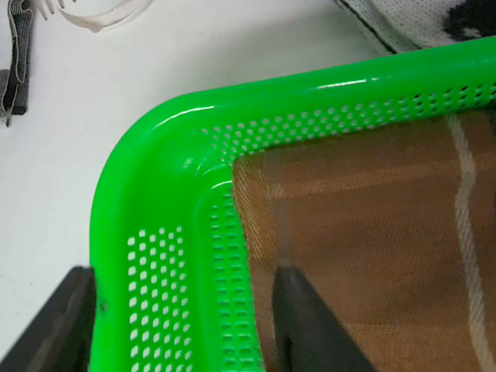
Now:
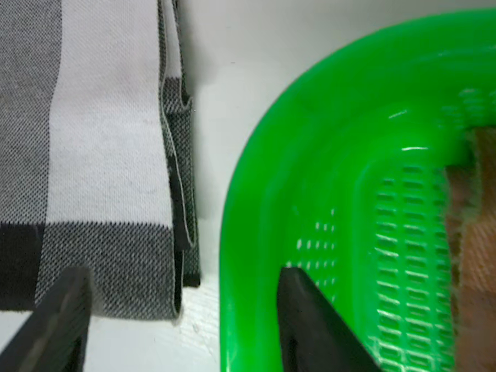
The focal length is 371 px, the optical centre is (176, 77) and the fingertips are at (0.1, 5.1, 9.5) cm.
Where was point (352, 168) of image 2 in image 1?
[188, 197]
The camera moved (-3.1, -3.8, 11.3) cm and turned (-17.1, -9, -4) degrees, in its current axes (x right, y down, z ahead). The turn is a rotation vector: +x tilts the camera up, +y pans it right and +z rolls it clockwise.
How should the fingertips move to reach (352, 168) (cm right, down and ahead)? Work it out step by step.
In image 1: (188, 197)
Lens distortion: small
With the camera's turn undone = (188, 197) rotated by (17.1, 9, 4) degrees = (241, 86)
Parallax in x = 241 − 352 = -111 px
Pixels from centre = 241 − 176 = 65 px
Depth = (focal length × move right − pixels from centre × move ahead) / parallax = (371 × (-3.1) − 65 × 11.3) / (-111) = (-1150.1 − 734.5) / (-111) = -1884.6 / (-111) = 17.0 cm
Right of the camera ≈ 8.0 cm
Down from the camera ≈ 3.9 cm
Offset = (right, down, depth) − fingertips = (8.0, 3.9, 17.0) − (0.1, 5.1, 9.5) = (7.9, -1.2, 7.5) cm
If I closed now, would that point be between the fingertips? no
